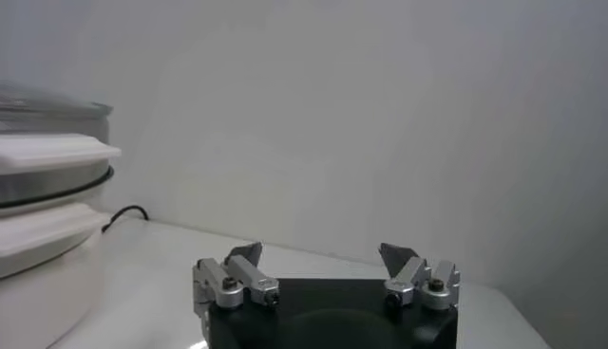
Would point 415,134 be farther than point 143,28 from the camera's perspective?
No

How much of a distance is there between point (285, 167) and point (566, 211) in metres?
0.45

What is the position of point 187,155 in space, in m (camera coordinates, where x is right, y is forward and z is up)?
(-0.217, 0.561, 0.038)

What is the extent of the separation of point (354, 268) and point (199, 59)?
444mm

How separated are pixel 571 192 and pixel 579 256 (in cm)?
10.9

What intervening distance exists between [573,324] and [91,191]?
2.397ft

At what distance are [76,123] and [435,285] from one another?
30.4cm

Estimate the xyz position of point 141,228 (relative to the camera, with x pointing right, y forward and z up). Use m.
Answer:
(-0.303, 0.564, -0.095)

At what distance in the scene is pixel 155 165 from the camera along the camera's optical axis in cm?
57.6

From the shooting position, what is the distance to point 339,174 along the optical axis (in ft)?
1.71

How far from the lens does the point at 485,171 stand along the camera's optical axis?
1.596 ft

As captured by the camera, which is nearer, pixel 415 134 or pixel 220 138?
pixel 415 134

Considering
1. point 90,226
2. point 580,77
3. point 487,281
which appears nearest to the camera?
point 90,226

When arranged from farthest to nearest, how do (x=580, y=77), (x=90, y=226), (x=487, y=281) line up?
1. (x=487, y=281)
2. (x=580, y=77)
3. (x=90, y=226)

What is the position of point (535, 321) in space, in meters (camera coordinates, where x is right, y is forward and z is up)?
(0.392, 0.530, -0.250)

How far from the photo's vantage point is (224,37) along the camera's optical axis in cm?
51.8

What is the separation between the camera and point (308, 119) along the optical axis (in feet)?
1.68

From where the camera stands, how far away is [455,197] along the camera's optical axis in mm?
502

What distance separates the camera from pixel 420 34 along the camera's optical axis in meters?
0.46

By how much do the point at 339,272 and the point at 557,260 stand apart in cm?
35.4

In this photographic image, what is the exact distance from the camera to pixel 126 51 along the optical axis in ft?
1.82

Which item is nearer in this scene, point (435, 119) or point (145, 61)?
point (435, 119)

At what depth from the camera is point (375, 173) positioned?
1.682 feet
